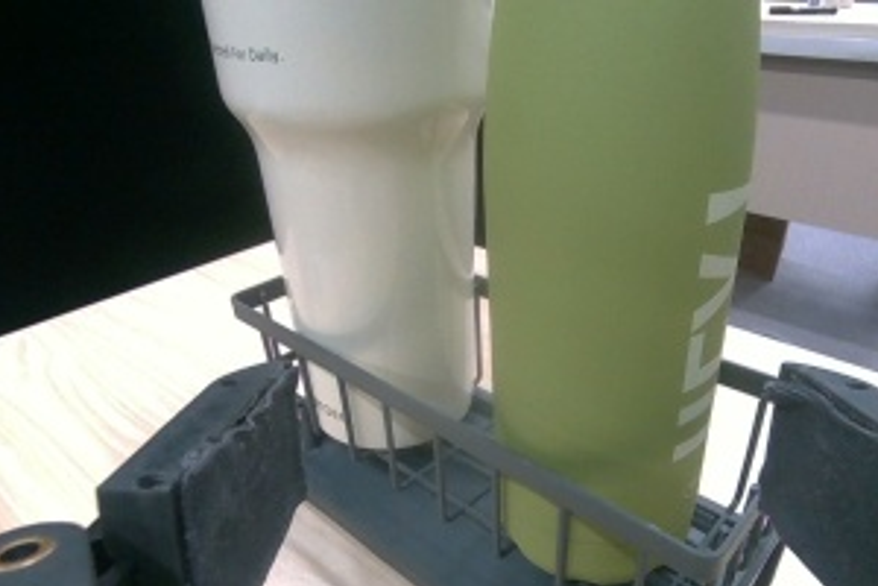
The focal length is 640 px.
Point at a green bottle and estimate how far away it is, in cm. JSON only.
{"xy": [621, 80], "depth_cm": 13.0}
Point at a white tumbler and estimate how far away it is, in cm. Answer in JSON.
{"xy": [352, 77], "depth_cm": 18.5}
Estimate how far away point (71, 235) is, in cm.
69.2
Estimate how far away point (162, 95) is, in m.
0.710
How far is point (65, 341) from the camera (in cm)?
45.6
